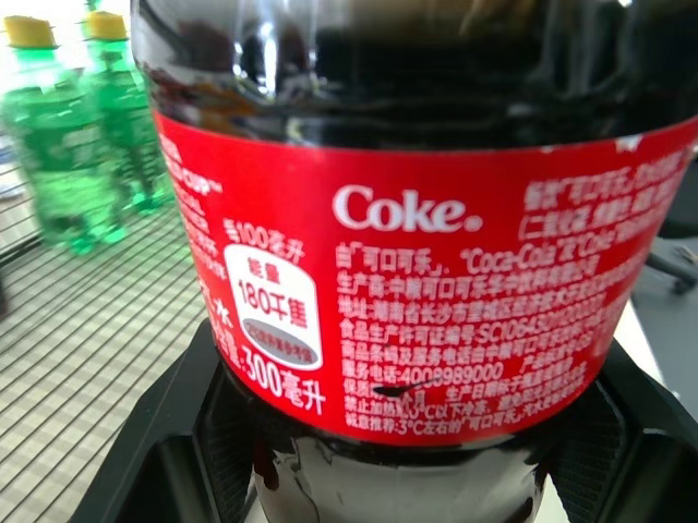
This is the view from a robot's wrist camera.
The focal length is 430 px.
bottle in view: True.
